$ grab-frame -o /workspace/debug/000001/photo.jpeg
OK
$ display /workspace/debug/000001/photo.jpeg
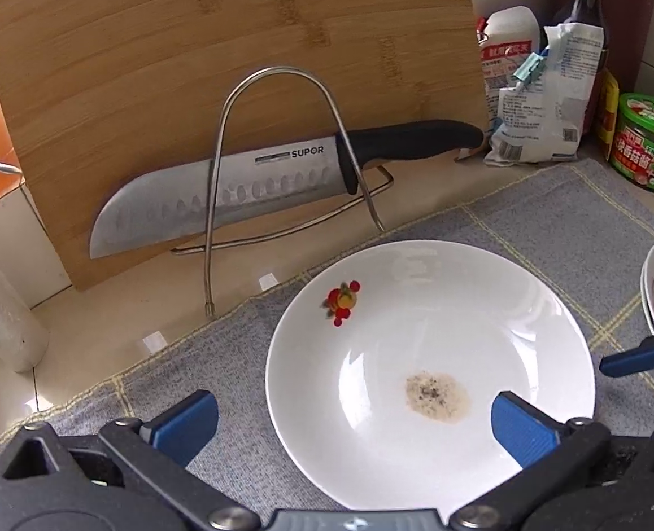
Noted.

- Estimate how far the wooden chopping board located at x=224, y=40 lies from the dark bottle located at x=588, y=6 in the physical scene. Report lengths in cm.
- Roughly 35.3 cm.
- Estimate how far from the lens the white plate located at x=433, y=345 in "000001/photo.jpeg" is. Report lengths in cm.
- 24.5 cm from the camera.
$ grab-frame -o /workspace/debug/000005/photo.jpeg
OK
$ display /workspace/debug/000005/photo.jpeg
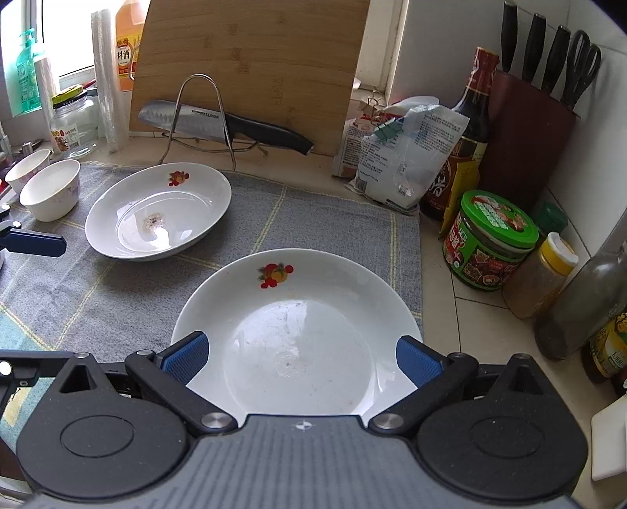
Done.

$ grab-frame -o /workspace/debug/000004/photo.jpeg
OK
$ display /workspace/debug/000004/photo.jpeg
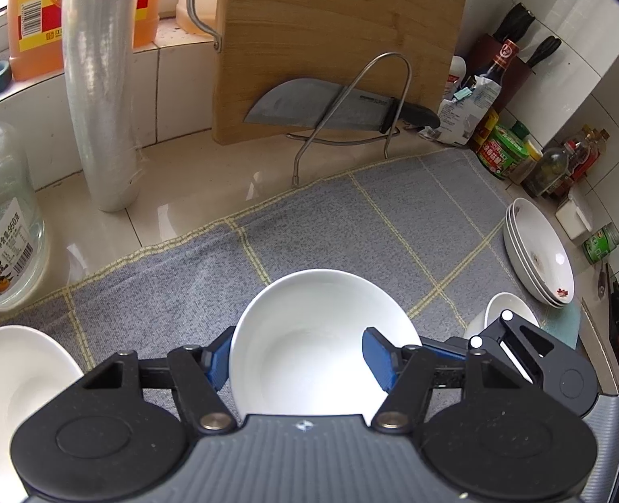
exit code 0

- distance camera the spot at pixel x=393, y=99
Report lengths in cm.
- Roughly 28.9 cm.
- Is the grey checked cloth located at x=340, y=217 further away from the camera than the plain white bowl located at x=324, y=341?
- Yes
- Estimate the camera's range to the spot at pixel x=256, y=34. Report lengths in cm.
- About 16.8 cm from the camera.
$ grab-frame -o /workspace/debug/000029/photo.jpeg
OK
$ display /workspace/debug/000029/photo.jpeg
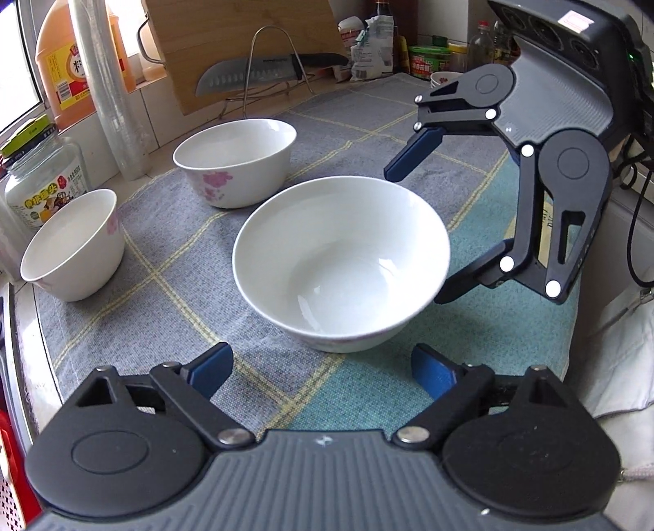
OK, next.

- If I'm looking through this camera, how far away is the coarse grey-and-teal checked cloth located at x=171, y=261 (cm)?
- That's 21.9 cm.
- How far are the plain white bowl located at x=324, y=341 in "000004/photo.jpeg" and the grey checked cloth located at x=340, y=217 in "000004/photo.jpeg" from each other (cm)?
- I get 15.5 cm.
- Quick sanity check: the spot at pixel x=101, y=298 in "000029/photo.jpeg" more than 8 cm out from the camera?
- Yes
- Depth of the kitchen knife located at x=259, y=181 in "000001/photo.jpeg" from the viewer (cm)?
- The depth is 26.1 cm.
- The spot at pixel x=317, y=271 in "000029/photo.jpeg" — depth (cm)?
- 18.5 cm.
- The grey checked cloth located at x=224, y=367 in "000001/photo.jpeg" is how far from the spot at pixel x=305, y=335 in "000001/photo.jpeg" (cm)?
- Best guess: 5.9 cm.
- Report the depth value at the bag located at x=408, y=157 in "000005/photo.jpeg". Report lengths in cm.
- I'd estimate 32.5 cm.
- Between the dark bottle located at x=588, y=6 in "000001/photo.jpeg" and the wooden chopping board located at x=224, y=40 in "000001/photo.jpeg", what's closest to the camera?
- It looks like the wooden chopping board is nearer.
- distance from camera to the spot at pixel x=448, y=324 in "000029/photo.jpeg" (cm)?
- I'd say 16.5 cm.
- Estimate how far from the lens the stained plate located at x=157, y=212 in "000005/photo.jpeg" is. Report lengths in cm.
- The camera is 32.2 cm from the stained plate located at x=157, y=212 in "000005/photo.jpeg".
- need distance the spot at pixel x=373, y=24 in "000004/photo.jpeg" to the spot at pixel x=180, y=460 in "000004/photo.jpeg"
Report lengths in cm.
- Around 32.2 cm, point to point.
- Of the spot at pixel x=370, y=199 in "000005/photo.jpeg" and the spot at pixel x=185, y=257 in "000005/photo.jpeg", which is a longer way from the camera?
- It would be the spot at pixel x=370, y=199 in "000005/photo.jpeg".
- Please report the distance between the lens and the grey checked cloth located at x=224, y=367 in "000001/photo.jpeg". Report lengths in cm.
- That's 25.4 cm.
